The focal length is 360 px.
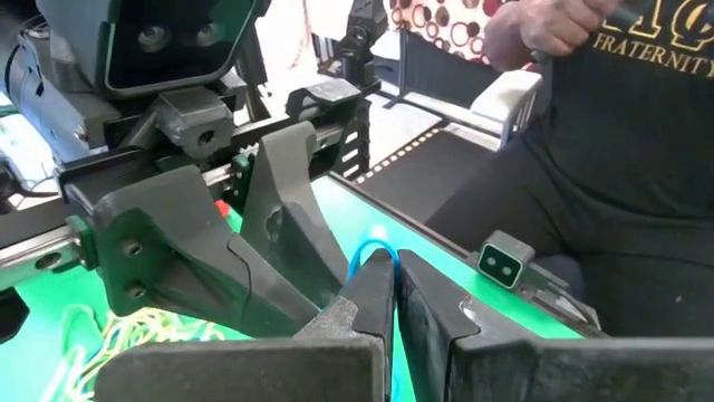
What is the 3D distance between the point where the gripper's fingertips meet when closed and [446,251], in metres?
0.337

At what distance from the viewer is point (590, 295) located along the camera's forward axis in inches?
27.35

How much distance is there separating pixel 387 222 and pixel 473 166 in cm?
158.2

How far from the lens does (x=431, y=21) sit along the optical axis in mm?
2147

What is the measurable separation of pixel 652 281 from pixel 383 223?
1.680 feet

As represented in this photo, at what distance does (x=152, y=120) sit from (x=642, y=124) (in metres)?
0.751

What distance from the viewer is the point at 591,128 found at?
0.682 m

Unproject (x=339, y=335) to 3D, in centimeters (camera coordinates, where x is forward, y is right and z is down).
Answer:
(5.9, -0.3, 2.1)

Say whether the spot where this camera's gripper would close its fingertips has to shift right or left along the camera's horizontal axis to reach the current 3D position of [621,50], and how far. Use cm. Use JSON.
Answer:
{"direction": "right", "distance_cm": 42.5}

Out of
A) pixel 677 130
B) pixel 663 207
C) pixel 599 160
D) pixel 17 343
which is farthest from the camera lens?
pixel 599 160

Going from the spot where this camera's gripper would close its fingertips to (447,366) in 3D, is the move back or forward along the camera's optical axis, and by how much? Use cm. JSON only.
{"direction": "back", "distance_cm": 4.9}

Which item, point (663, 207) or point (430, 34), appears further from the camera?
point (430, 34)

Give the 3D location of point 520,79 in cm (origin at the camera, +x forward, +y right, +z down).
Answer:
(83.5, 37.2, -29.0)

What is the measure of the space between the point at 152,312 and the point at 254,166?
0.305 meters

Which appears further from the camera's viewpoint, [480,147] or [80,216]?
[480,147]

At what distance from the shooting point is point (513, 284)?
372 mm

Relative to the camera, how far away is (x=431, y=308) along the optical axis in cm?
6.9

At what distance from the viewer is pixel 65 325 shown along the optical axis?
1.203 ft

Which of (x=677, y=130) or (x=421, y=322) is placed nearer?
(x=421, y=322)

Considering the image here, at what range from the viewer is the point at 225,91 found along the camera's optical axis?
141mm

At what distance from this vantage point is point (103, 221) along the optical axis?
94 mm

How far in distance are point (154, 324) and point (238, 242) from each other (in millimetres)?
306

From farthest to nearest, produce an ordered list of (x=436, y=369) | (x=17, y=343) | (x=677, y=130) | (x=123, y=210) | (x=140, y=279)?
(x=677, y=130) → (x=17, y=343) → (x=140, y=279) → (x=123, y=210) → (x=436, y=369)

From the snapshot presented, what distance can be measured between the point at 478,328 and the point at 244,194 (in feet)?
0.399

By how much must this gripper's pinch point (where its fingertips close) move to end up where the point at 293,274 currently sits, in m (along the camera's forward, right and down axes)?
(0.034, -0.036, 0.008)

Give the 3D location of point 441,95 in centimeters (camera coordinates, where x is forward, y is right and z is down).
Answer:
(240.7, 53.9, -72.7)

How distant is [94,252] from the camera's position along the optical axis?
0.105m
